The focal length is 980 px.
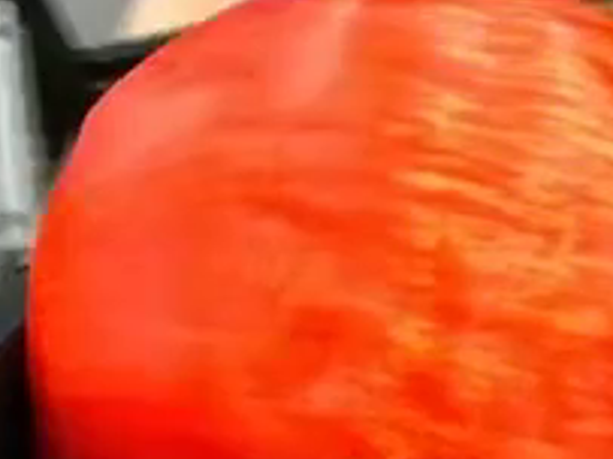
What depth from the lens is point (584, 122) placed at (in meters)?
0.079

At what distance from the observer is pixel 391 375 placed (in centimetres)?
7.3

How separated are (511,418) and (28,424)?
44 millimetres

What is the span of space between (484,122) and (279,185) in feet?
0.056

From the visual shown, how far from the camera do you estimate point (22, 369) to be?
0.088 m

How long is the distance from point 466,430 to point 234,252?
0.071 feet

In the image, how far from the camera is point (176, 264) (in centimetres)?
7.8

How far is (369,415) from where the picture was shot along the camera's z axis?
0.073 m

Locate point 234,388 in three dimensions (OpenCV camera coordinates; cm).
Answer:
(-0.5, 1.2, 7.4)

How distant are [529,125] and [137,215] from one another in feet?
0.107

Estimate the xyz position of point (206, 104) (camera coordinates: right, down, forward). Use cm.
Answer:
(-0.8, -1.1, 8.1)

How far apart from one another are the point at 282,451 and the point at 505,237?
0.076 feet

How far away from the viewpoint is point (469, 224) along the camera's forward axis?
7.5 centimetres

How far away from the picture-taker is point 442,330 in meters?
0.073

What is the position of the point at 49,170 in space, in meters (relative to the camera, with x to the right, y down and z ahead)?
(-0.166, -0.039, 0.627)

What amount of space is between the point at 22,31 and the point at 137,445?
1.839 feet

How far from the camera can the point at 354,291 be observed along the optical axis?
7.4 cm

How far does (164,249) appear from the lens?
78mm
